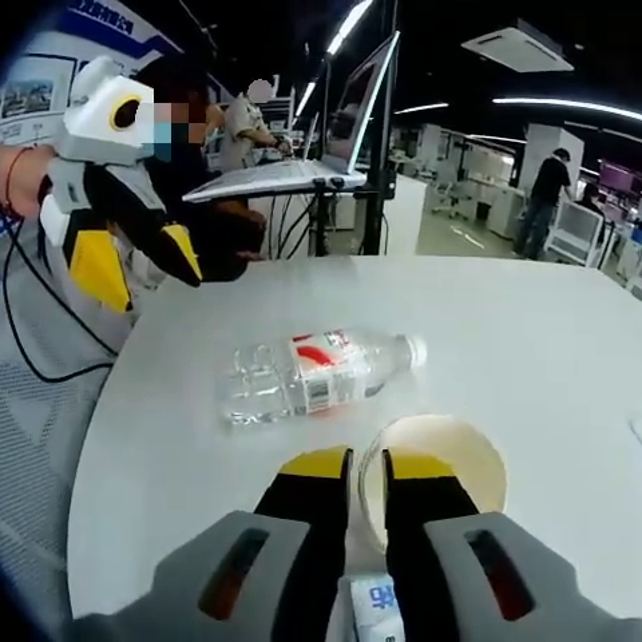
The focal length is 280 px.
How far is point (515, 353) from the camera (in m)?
0.308
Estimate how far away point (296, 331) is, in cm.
30.9
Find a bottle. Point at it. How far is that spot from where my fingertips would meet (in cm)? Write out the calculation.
Where the fingertips would meet: pixel (386, 441), depth ≈ 12.8 cm
Bottle: pixel (310, 373), depth ≈ 19.2 cm
Forward = object depth − fingertip depth = 19.2 − 12.8 = 6.4 cm
Right of the fingertips ≈ -4.7 cm
Down from the fingertips ≈ -2.2 cm
Distance = √(forward² + right² + down²) = √(6.4² + (-4.7)² + (-2.2)²) = 8.2 cm
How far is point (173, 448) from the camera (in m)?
0.172
